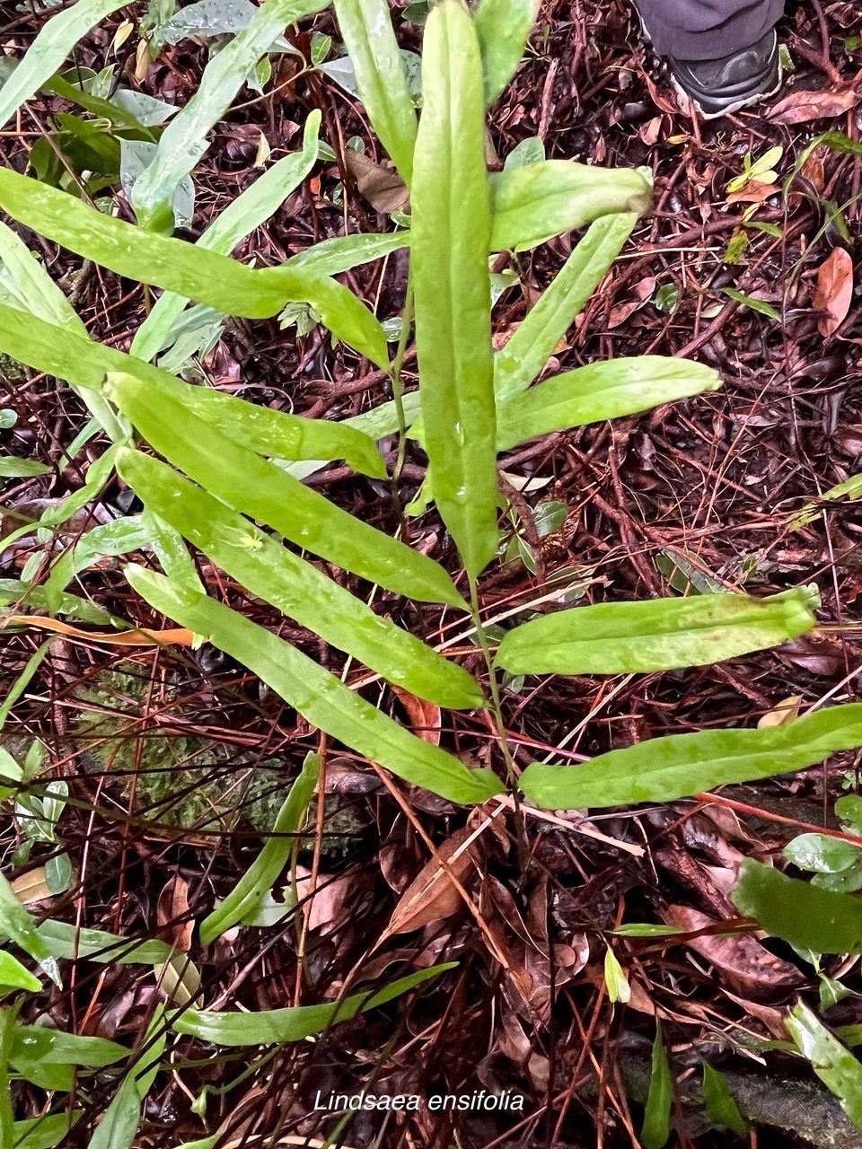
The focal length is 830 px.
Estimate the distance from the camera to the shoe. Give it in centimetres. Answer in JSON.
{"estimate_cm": 74.1}
